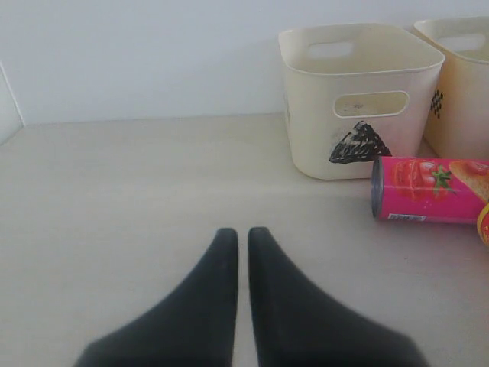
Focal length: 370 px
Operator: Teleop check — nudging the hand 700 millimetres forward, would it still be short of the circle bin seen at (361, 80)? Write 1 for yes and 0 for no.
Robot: 0
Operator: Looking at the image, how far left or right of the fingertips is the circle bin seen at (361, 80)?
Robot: Probably 123 millimetres right.
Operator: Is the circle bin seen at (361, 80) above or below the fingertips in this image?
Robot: The circle bin seen at (361, 80) appears above the fingertips in the image.
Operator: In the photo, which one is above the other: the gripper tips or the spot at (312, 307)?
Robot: The gripper tips appear above the spot at (312, 307) in the photo.
